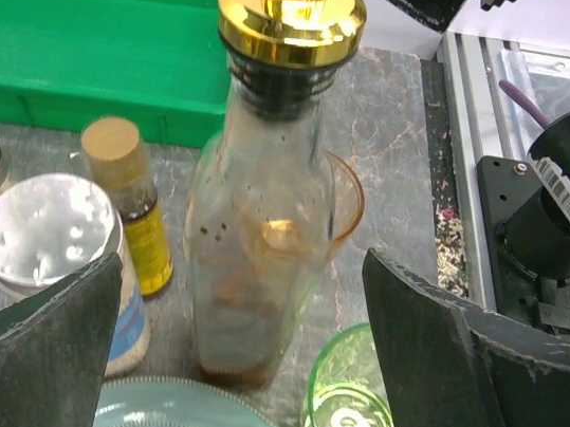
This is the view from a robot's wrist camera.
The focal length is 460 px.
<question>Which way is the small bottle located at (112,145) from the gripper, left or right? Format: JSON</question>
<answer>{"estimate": "left"}</answer>
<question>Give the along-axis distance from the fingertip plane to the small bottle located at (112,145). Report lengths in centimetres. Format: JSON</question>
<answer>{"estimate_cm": 8.3}</answer>
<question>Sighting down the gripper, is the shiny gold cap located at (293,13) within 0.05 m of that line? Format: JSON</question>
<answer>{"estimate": false}</answer>
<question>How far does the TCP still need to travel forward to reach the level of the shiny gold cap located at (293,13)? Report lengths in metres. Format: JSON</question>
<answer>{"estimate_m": 0.015}</answer>
